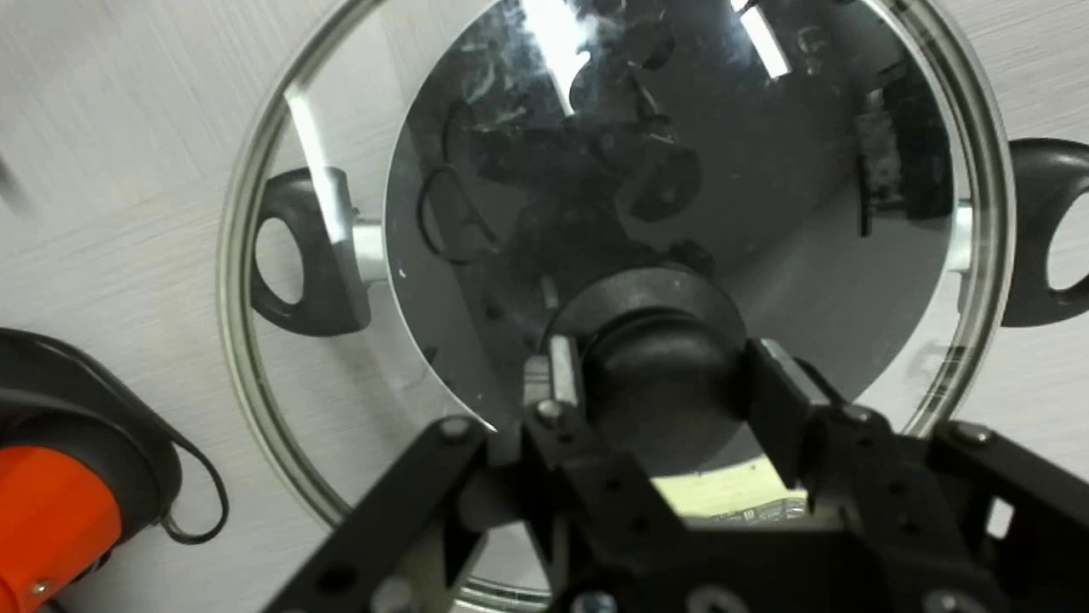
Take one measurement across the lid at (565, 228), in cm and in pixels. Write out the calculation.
Real span ≈ 25.3 cm
Endpoints: (220, 281), (1008, 161)
Span in pixels = √((1008 − 220)² + (281 − 161)²) = 797 px
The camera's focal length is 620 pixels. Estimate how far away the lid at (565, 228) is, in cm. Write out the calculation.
Depth = focal length × real span ÷ span in pixels = 620 × 25.3 ÷ 797 = 19.7 cm
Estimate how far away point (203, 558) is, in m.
0.536
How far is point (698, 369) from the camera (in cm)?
15.5
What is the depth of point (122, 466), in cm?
45.5
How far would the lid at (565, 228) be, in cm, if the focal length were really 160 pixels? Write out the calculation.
Depth = focal length × real span ÷ span in pixels = 160 × 25.3 ÷ 797 = 5.1 cm
